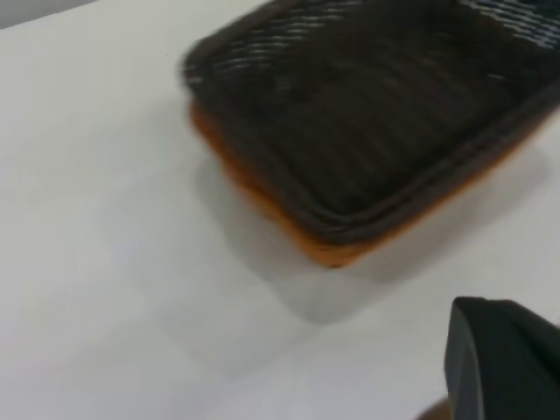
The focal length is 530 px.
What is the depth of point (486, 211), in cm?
49.7
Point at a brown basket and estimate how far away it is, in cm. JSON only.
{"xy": [262, 197], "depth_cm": 36.5}
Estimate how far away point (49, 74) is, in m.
0.573
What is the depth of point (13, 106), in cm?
54.6
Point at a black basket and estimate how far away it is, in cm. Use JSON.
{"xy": [377, 105], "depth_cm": 48.1}
